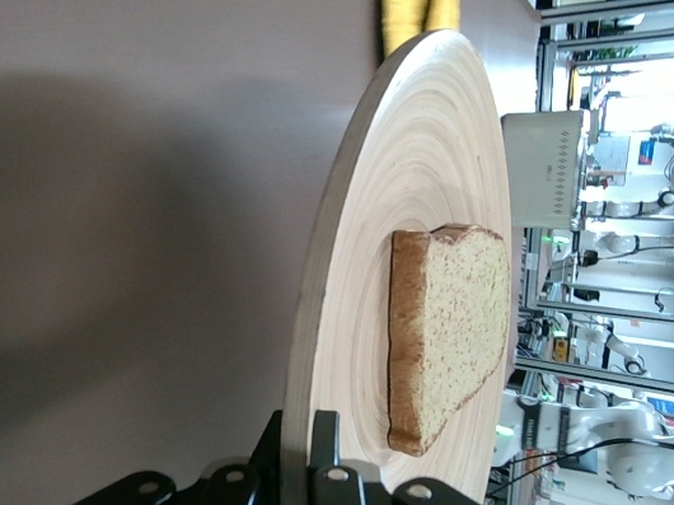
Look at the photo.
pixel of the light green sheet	No light green sheet in this image
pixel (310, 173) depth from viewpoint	412 millimetres
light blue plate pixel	Not found
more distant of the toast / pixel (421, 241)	The toast
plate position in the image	(430, 153)
